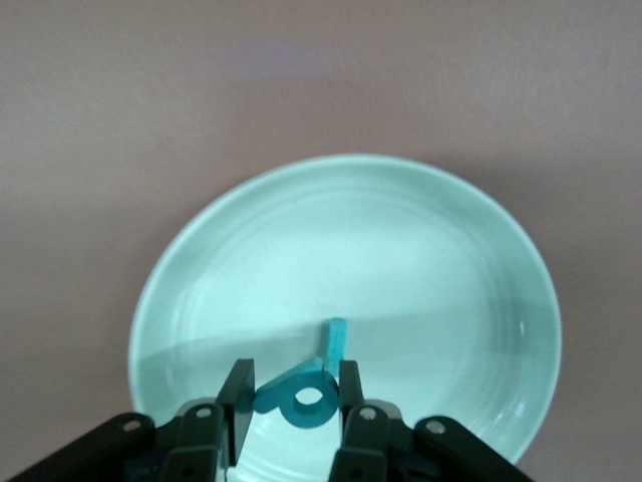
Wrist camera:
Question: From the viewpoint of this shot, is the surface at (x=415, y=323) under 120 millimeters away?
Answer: no

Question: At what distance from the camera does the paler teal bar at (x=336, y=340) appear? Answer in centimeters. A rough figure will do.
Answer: Around 19 centimeters.

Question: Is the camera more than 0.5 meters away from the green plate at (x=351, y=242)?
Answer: no

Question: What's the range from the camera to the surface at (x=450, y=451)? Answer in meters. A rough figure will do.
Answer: Depth: 0.10 meters.

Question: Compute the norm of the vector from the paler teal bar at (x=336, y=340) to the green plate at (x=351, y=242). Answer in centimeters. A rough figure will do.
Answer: roughly 5 centimeters

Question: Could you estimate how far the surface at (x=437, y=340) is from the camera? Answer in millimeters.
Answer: Depth: 201 millimeters.

